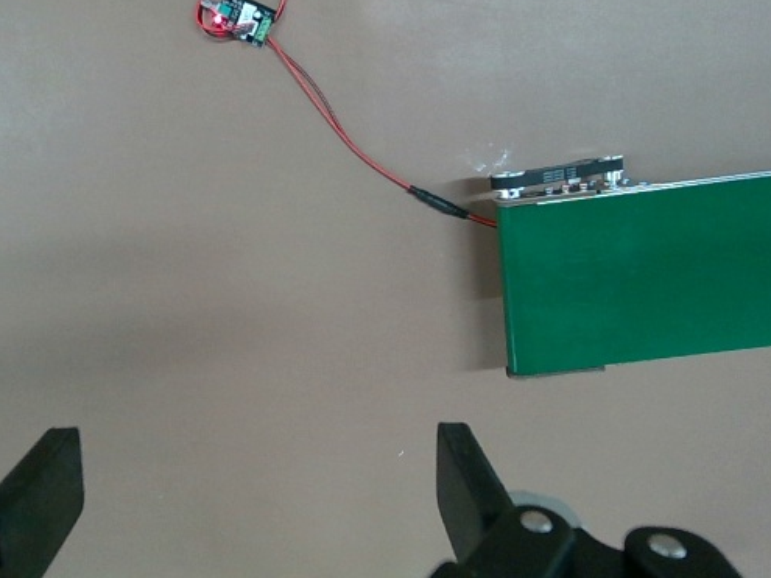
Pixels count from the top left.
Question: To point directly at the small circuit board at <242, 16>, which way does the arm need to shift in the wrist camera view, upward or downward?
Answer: Shift up.

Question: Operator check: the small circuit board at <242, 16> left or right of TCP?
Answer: That's left.

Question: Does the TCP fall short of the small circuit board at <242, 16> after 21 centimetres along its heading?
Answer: yes

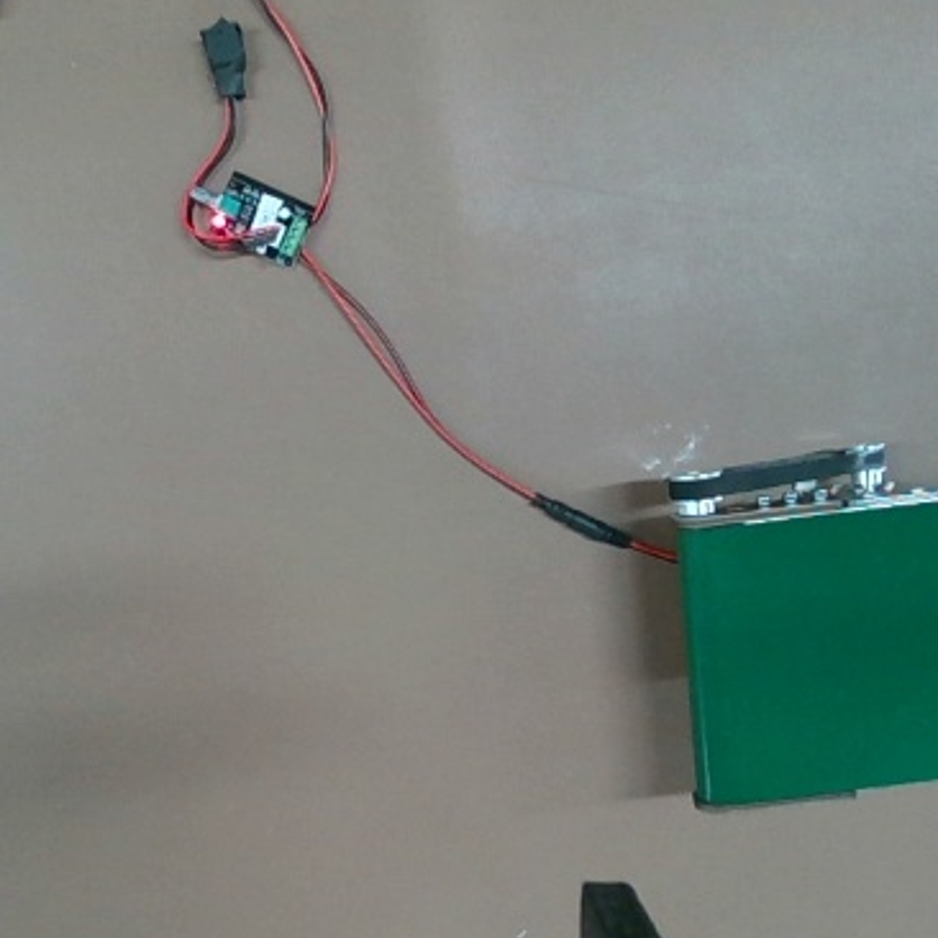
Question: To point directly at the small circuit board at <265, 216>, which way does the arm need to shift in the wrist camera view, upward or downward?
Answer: Shift up.

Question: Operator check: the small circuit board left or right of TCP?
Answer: That's left.

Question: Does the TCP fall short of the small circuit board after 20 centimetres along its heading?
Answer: yes

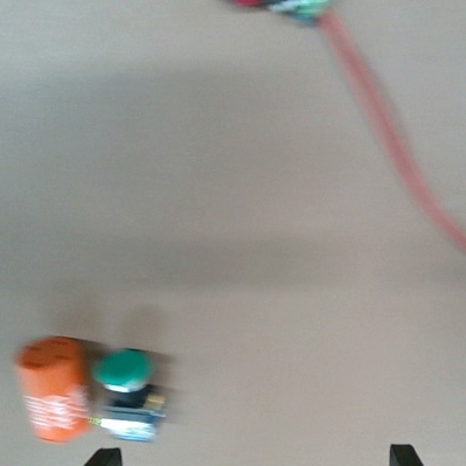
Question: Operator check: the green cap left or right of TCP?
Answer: That's left.

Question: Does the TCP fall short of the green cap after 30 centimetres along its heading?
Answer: no

